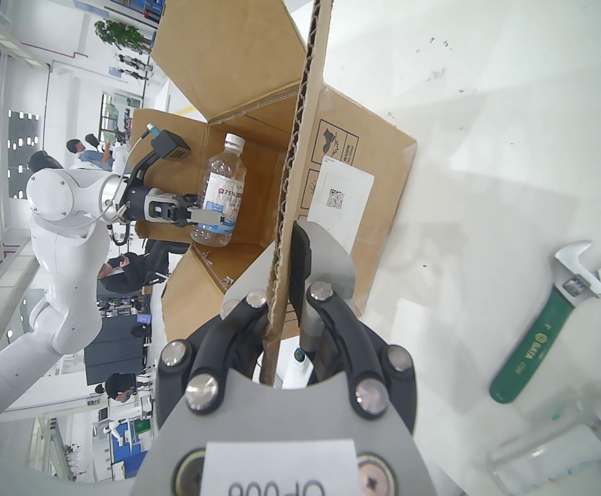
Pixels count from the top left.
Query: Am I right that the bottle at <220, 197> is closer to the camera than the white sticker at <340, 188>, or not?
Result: No
